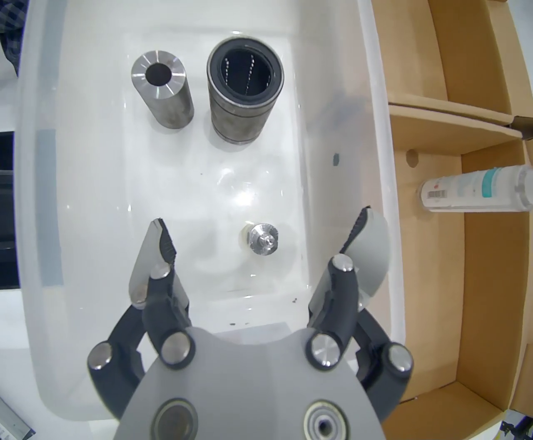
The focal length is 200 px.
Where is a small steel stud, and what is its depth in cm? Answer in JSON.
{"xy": [263, 243], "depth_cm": 15.6}
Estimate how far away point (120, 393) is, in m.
0.061
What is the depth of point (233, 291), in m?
0.200
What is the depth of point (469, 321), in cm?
23.5
